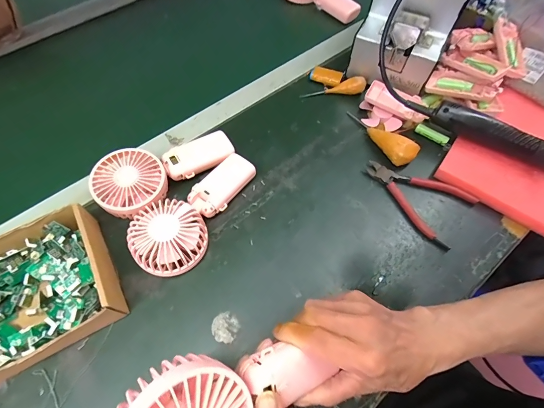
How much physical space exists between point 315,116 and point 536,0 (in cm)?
34.3

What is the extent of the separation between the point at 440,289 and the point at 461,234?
8.4 cm

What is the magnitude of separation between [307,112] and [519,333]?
14.91 inches

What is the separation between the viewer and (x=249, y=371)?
0.23 meters

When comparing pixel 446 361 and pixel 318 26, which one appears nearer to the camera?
pixel 446 361

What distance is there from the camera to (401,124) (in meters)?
0.47

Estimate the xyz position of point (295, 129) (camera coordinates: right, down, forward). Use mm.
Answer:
(37, -117, 478)

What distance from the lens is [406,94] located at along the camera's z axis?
0.47m

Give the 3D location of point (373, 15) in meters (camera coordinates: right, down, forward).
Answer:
(0.154, -0.287, 0.463)

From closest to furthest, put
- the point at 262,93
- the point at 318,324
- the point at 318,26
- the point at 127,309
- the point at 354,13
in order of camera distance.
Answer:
the point at 318,324 < the point at 127,309 < the point at 262,93 < the point at 354,13 < the point at 318,26

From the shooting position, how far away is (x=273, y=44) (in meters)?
0.86

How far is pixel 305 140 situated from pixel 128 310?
1.084ft

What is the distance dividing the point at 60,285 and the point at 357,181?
0.39 meters

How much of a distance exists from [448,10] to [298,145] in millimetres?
276

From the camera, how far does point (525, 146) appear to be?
40.3 centimetres

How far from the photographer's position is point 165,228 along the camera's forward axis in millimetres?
344

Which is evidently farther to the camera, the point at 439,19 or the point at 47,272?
the point at 439,19

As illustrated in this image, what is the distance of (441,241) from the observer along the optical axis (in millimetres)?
391

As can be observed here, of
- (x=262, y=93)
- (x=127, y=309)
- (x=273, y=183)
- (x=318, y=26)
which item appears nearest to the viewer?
(x=127, y=309)

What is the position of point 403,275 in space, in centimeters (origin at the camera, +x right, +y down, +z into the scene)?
(16.0, 8.7, 37.1)

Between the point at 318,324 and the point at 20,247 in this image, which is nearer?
the point at 318,324

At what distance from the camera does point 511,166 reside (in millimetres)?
415

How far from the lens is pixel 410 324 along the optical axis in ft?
0.91
